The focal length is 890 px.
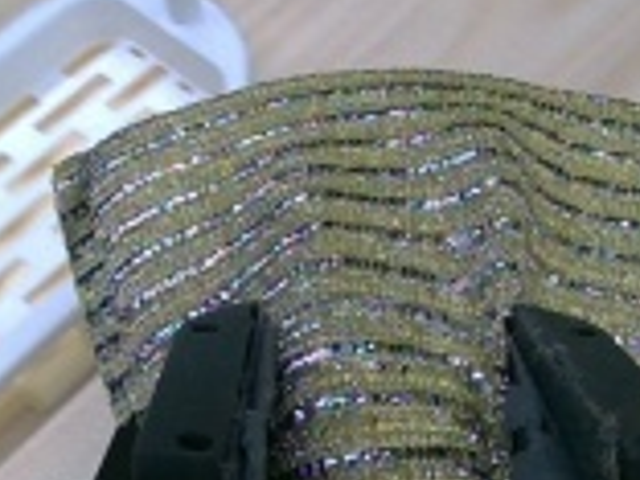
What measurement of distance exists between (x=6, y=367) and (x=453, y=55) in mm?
135

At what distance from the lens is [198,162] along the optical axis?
138mm

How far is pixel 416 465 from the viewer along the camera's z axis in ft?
0.30

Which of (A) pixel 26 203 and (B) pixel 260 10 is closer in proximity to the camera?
(A) pixel 26 203

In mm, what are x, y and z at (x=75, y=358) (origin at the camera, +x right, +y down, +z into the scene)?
(-54, 27, 196)

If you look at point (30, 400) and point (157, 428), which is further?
point (30, 400)

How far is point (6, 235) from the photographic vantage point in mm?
205

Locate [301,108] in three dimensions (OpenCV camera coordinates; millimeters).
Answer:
(-3, -20, 140)

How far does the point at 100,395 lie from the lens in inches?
7.68

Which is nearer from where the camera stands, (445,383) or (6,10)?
(445,383)

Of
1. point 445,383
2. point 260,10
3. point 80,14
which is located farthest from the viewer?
point 260,10

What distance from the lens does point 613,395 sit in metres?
0.08

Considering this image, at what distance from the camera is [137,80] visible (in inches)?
8.87

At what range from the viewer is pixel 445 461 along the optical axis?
0.306 ft

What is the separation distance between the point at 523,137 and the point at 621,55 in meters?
0.11

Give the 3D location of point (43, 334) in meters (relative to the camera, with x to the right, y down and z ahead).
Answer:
(-0.060, 0.020, 0.190)

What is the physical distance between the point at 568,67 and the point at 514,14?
0.86 inches

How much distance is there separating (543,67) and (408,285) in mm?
135

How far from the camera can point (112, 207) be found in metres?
0.14

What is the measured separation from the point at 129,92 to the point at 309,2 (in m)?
0.06

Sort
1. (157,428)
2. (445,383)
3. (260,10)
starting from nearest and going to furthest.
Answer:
(157,428)
(445,383)
(260,10)

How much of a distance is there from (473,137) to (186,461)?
8.0 cm

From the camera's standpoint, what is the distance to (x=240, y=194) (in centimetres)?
13.1
